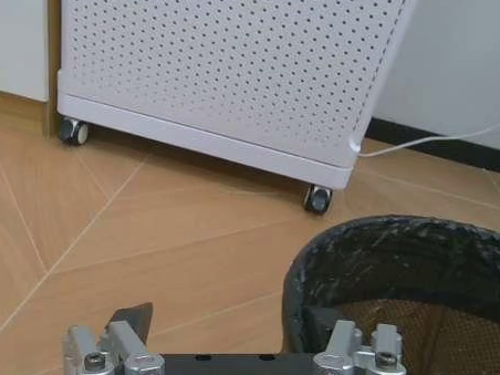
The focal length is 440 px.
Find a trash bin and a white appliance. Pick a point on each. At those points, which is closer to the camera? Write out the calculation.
Trash bin: at (465, 290), depth ≈ 31.2 cm
White appliance: at (249, 54), depth ≈ 67.1 cm
Comparison: 31.2 < 67.1
Answer: trash bin
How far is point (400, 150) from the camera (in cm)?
114.1
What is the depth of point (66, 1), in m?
0.690
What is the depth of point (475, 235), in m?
0.294
